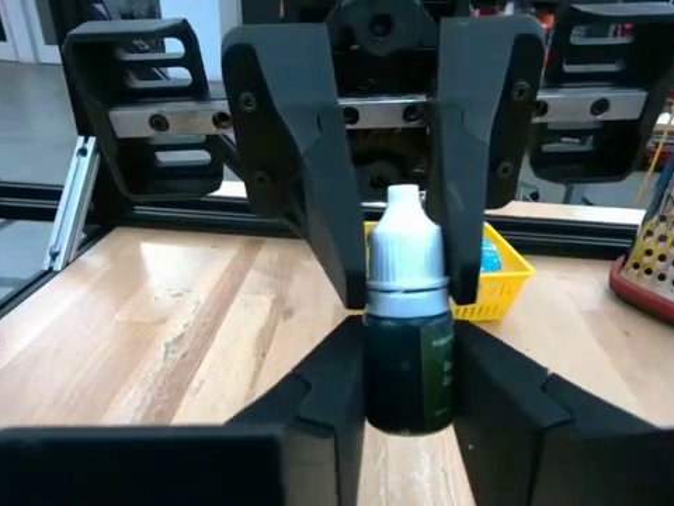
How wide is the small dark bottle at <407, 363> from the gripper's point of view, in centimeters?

1.6 centimeters.

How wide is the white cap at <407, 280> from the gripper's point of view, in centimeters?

1.4 centimeters.

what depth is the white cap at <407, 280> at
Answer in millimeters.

87 millimeters.

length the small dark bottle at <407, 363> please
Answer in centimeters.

5.0 centimeters.

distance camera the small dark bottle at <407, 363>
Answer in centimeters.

8.7 centimeters.

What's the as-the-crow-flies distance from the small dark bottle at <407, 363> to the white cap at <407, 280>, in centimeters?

1.6 centimeters.

